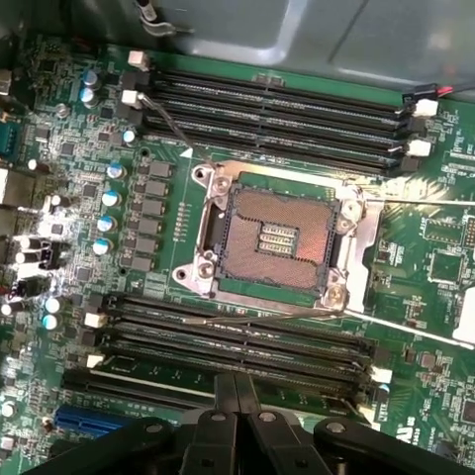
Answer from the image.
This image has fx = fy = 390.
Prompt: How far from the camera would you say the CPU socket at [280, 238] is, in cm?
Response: 21.2 centimetres from the camera.

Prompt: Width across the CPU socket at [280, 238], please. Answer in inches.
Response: I'd estimate 2.3 inches.

